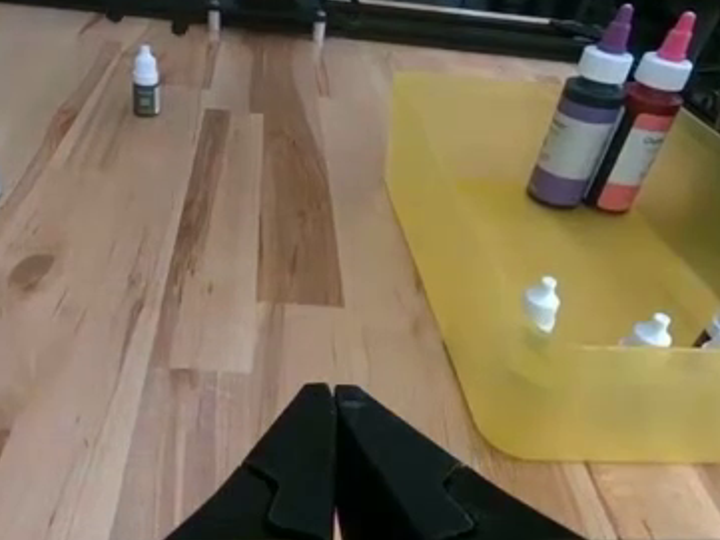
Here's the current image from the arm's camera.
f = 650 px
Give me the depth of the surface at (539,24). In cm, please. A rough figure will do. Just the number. 78
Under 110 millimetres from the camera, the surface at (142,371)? No
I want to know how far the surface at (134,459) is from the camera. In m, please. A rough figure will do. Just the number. 0.22
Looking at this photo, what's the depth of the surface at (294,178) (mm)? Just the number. 426
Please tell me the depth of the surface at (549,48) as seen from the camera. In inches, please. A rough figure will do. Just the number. 29
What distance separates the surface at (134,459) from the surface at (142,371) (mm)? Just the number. 46
